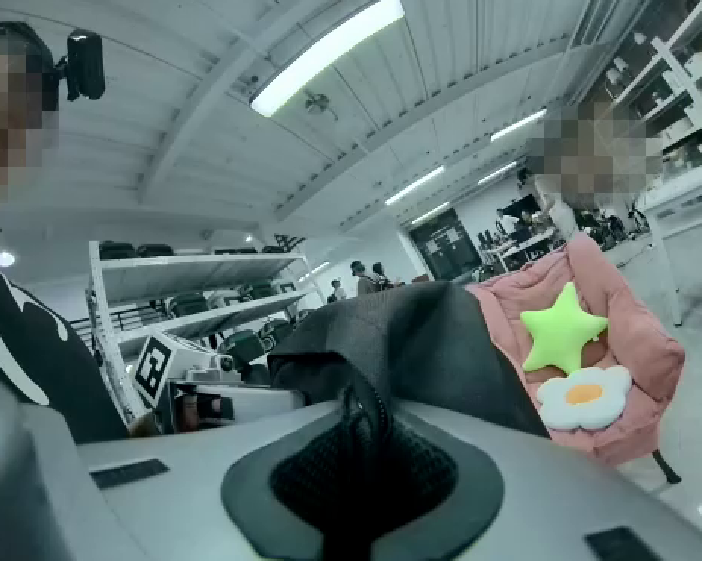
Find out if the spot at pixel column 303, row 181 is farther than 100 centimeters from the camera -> Yes
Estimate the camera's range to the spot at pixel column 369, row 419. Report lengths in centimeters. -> 9.4 centimeters
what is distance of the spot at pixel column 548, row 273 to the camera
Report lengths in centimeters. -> 82.1 centimeters
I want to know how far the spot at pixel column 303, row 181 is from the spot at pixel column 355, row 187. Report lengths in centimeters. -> 110.3 centimeters
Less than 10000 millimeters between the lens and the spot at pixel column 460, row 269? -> Yes
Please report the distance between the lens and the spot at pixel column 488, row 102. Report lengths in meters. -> 2.723 meters
